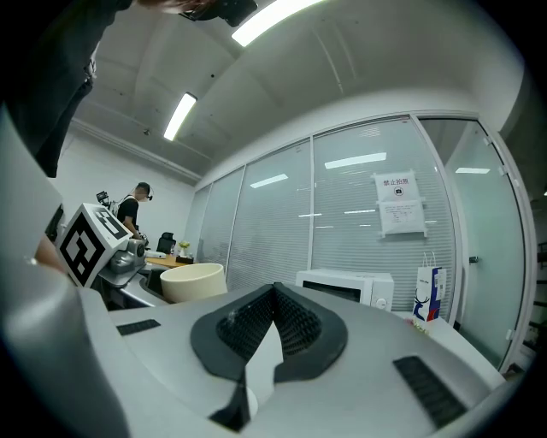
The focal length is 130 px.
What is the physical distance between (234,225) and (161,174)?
3.234 m

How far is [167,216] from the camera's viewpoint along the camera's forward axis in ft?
9.625

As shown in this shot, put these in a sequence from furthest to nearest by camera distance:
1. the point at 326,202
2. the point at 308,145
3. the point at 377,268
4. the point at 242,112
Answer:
the point at 242,112, the point at 308,145, the point at 326,202, the point at 377,268

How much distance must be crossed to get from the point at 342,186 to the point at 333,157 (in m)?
0.323

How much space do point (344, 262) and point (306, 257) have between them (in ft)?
0.984

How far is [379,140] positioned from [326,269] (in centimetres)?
115.7

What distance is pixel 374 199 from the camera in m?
0.794

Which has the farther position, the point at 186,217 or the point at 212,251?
the point at 186,217

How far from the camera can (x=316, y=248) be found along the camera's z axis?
98.2cm

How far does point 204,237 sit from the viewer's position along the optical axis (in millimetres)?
2231

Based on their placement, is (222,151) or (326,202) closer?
(326,202)

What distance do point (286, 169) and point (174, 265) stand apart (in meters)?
1.826

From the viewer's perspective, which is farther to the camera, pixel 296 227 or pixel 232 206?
pixel 232 206

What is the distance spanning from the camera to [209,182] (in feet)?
8.955

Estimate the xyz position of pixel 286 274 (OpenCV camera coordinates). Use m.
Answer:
(0.109, 0.462, 1.078)

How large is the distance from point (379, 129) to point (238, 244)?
194.1 centimetres

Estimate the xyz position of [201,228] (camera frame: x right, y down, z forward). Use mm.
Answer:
(-1467, 162, 2423)

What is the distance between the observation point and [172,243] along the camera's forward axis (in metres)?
2.640

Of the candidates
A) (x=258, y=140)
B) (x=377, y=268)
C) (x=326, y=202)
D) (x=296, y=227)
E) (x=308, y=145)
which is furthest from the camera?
(x=258, y=140)

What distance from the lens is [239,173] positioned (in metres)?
2.003

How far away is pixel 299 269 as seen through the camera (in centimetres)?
101.6

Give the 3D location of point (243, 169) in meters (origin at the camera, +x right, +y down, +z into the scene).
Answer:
(-0.490, -0.807, 1.954)

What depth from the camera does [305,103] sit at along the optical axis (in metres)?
1.497
